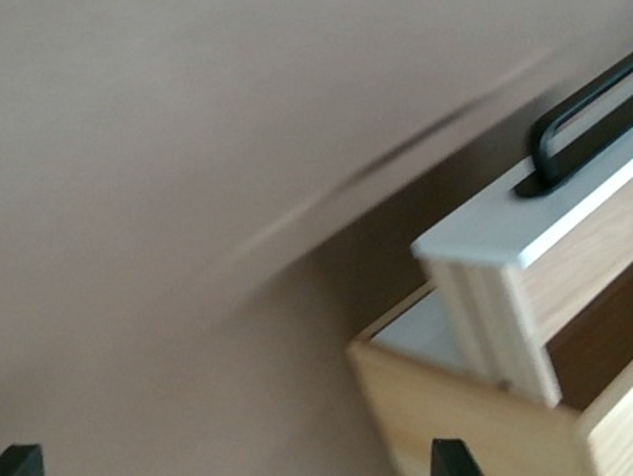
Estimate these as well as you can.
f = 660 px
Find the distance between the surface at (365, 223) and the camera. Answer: 51.2 centimetres
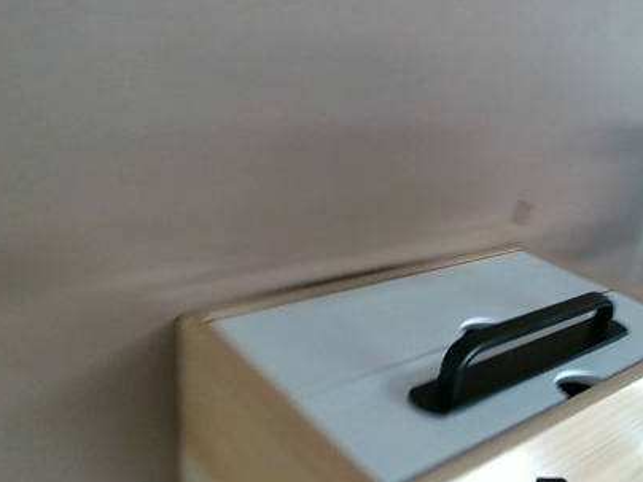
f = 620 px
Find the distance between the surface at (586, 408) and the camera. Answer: 33.6 centimetres
